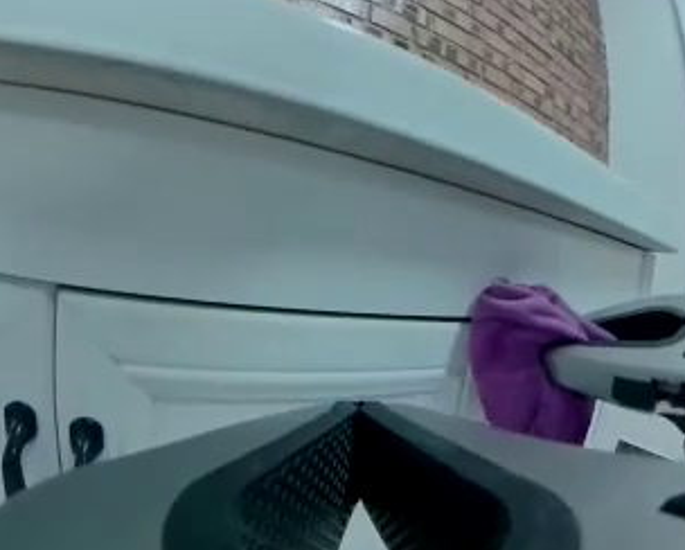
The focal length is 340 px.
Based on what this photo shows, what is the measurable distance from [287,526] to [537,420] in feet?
0.681

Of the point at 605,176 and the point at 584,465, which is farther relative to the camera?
the point at 605,176

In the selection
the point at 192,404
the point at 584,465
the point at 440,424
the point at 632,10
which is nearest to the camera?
the point at 584,465

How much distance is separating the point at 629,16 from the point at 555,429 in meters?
1.809

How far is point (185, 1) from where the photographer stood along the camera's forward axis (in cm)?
10.2

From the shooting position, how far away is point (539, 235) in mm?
259

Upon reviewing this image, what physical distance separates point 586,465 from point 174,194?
0.597ft

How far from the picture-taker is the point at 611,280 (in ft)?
1.064

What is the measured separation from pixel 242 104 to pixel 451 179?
137 millimetres

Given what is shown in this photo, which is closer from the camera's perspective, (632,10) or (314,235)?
(314,235)

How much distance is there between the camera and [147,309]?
15.3 centimetres

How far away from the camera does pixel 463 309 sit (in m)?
0.232

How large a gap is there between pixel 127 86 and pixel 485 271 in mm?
243

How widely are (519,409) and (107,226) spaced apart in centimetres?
27.3

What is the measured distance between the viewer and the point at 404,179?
7.87 inches

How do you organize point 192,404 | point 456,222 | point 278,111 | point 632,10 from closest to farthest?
point 278,111, point 192,404, point 456,222, point 632,10

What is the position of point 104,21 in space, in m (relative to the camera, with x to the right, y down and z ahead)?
(-0.090, -0.092, 0.092)

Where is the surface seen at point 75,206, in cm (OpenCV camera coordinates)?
(-12.4, -2.9, 13.3)

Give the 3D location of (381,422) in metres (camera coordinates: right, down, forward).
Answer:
(0.011, 0.043, 0.095)

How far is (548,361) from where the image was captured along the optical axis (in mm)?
198

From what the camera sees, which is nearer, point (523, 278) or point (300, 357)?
point (300, 357)

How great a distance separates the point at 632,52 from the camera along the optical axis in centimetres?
97.9

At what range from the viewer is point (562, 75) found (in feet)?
3.100
